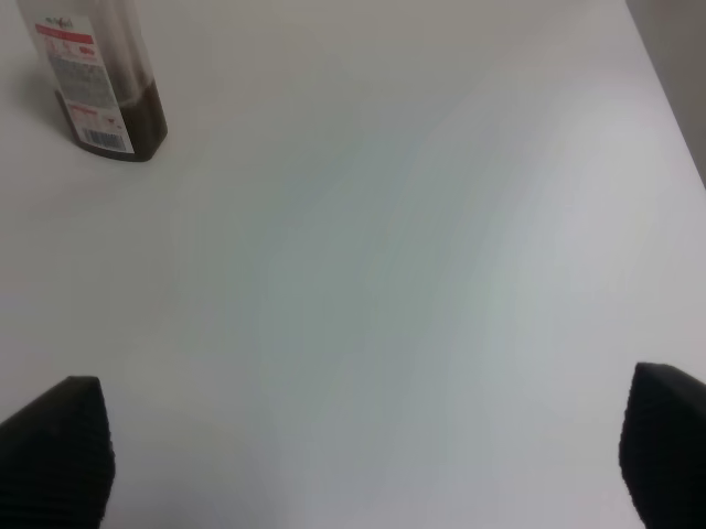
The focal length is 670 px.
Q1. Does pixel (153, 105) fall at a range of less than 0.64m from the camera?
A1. Yes

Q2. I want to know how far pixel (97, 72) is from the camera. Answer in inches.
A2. 14.9in

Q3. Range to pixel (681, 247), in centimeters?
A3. 42.5cm

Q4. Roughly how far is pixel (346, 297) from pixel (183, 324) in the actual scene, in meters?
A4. 0.090m

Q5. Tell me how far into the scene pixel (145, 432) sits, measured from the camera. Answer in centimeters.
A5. 32.1cm

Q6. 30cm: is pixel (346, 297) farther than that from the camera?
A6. Yes

